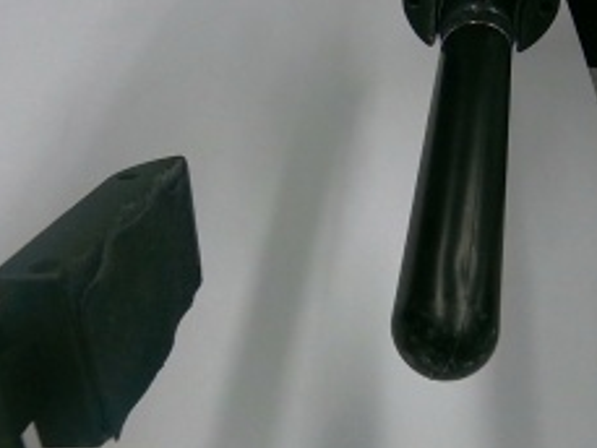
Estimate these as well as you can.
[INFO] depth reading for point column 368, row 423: 17.3cm.
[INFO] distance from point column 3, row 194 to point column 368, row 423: 15.2cm.
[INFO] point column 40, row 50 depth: 27.4cm.
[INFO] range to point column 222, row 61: 28.4cm.
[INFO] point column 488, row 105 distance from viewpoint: 10.2cm.
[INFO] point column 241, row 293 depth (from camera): 20.0cm.
